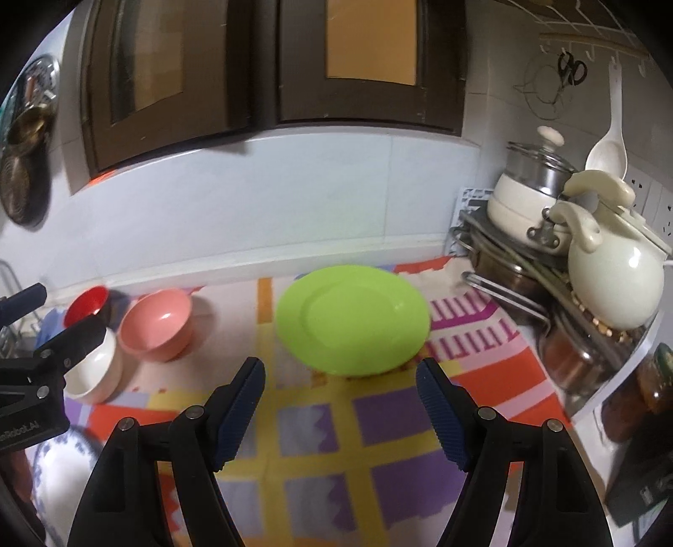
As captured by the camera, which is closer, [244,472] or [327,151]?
[244,472]

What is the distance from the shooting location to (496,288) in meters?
0.331

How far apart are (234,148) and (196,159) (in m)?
0.059

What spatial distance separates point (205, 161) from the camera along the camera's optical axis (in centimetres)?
30.6

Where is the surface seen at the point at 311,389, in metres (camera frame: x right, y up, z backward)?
(-0.034, -0.116, -0.286)

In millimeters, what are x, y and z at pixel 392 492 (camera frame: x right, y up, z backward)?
(50, -195, -190)

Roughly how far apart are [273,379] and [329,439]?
102 millimetres

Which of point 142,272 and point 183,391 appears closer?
point 183,391

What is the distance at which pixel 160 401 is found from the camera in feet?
0.821

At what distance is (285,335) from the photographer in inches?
12.90

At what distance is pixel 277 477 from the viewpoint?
0.200 metres

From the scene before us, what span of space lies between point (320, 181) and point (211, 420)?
1.197 ft

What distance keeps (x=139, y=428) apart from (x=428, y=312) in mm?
355

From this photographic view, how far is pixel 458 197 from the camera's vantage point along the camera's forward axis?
1.315ft

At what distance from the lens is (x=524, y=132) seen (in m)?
0.346

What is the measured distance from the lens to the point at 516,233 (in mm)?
304

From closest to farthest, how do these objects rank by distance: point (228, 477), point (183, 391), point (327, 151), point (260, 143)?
point (228, 477)
point (183, 391)
point (260, 143)
point (327, 151)

